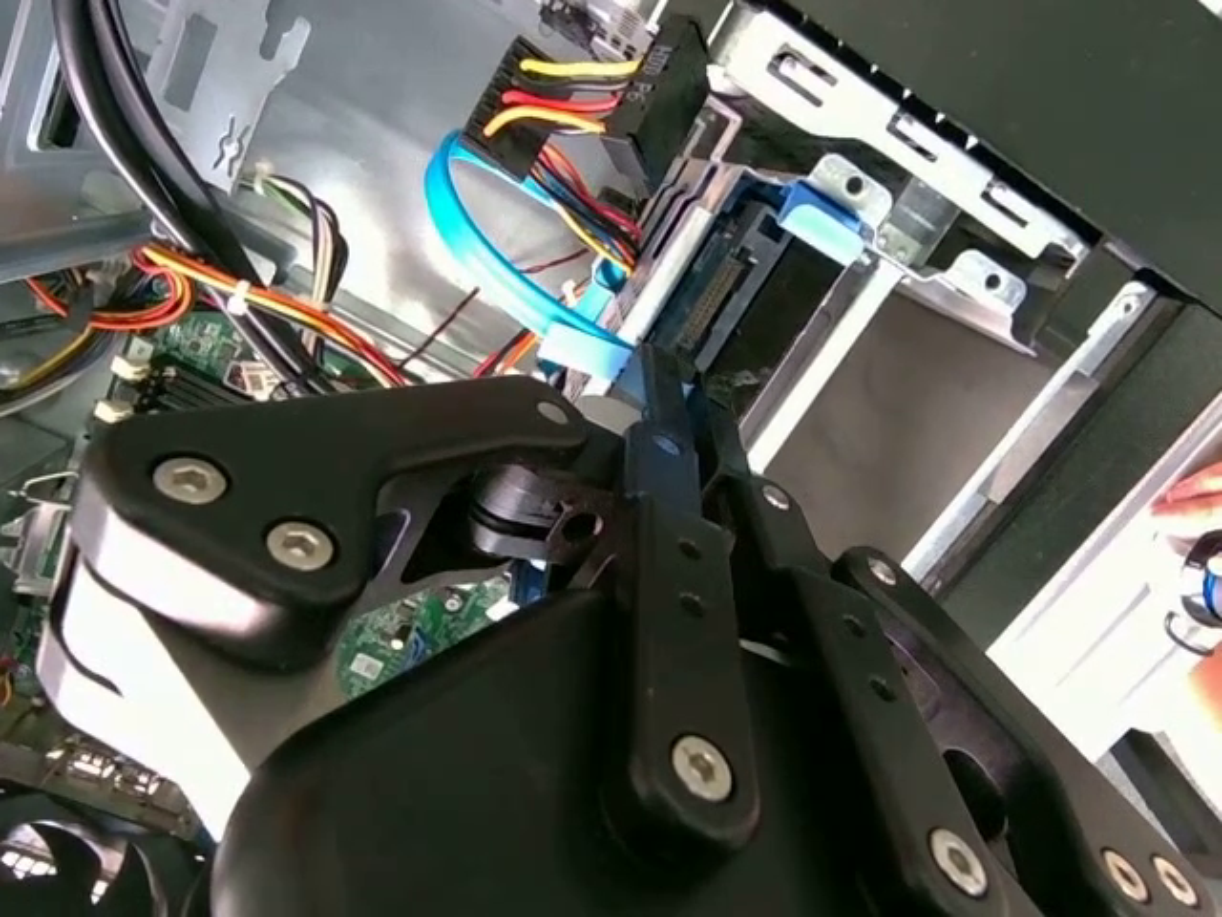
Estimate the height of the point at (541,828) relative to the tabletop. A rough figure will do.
27 cm

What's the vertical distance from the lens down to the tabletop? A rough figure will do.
31 cm

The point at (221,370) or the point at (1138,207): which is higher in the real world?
the point at (1138,207)

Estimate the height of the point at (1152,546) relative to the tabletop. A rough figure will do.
0 cm

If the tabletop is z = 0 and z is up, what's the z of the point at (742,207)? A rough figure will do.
14 cm

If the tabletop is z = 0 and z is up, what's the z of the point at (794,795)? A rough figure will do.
26 cm

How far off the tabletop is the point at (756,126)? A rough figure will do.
14 cm

